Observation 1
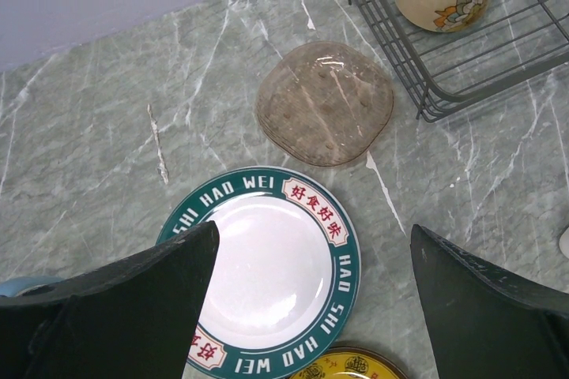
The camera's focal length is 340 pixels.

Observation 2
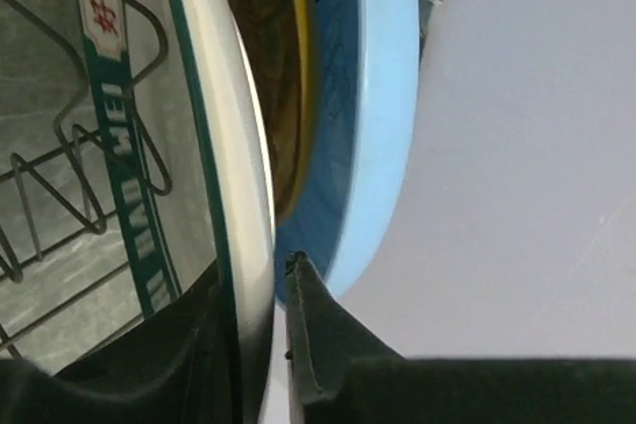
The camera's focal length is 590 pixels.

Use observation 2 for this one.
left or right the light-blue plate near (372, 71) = right
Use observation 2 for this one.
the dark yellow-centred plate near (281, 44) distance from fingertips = 7 centimeters
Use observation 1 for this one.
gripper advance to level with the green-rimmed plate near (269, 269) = 7 centimeters
